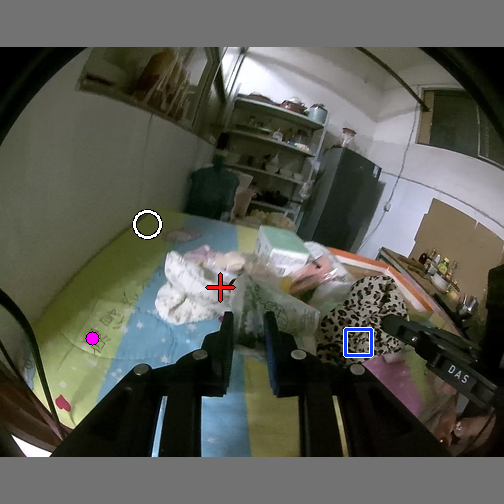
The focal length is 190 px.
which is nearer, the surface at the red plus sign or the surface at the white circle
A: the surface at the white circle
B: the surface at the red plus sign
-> B
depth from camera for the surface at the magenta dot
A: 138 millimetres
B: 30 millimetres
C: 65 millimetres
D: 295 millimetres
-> A
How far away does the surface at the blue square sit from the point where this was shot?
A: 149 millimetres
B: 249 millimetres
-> A
